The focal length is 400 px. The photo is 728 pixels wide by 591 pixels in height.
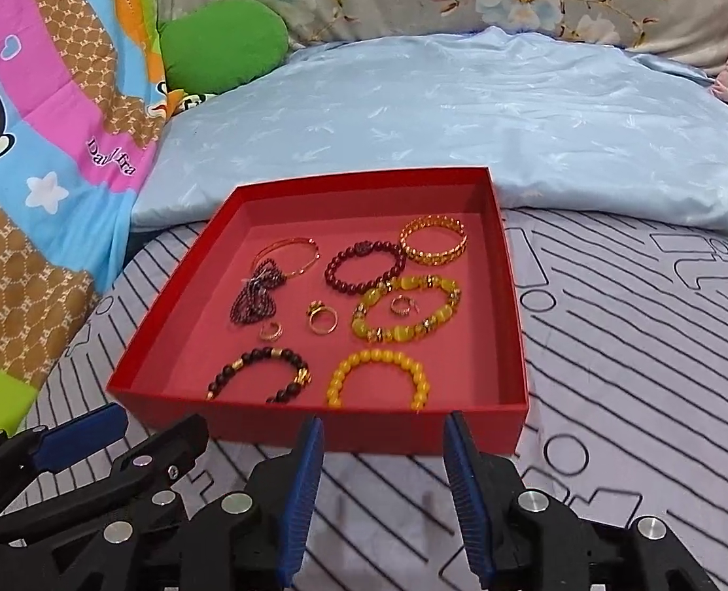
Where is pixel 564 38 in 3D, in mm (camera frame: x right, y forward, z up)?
(515, 817, 694)

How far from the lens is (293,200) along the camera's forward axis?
377 millimetres

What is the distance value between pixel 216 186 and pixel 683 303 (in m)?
0.453

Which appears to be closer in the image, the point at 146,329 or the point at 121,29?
the point at 146,329

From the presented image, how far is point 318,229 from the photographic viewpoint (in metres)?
0.375

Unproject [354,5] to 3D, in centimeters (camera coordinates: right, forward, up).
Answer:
(-3.2, 85.7, 75.7)

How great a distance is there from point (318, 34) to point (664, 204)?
0.978 m

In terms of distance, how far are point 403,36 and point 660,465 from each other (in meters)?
1.044

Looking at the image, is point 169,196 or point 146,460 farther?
point 169,196

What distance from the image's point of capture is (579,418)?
197 millimetres

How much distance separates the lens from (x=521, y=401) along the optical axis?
168 millimetres

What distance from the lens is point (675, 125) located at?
43.4 centimetres

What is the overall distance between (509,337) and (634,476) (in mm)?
108

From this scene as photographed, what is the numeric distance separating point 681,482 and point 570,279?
16.9 cm

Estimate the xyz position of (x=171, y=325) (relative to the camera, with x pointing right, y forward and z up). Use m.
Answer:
(-0.144, 0.278, -0.020)

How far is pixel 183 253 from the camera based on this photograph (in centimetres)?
40.0

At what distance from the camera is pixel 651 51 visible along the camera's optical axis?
2.350 ft

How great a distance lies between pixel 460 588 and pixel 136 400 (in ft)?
0.669

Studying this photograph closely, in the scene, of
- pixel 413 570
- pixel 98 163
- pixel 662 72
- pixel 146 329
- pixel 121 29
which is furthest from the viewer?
pixel 662 72

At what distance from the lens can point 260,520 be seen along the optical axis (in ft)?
0.239

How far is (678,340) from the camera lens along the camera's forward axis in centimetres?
21.8

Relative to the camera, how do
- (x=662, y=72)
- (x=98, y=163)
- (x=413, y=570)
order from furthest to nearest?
(x=662, y=72)
(x=98, y=163)
(x=413, y=570)

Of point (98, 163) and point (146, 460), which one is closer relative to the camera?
point (146, 460)
